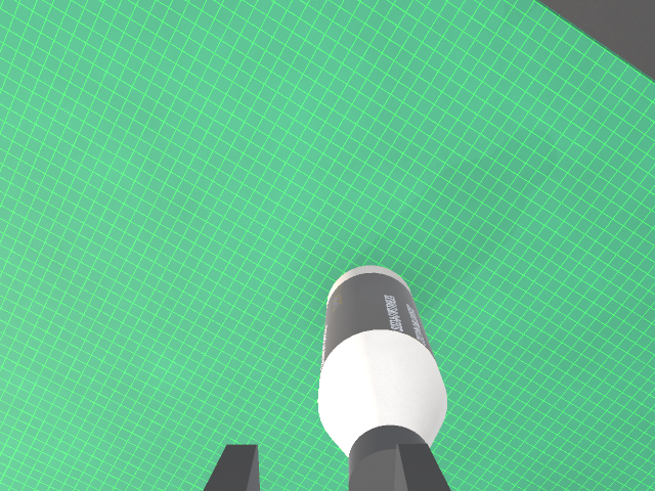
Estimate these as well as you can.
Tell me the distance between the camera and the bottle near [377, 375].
195 millimeters

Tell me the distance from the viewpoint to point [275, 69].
284 millimeters

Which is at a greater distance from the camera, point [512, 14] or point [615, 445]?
Point [615, 445]

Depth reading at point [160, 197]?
307 millimeters

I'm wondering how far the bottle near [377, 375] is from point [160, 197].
184 millimeters

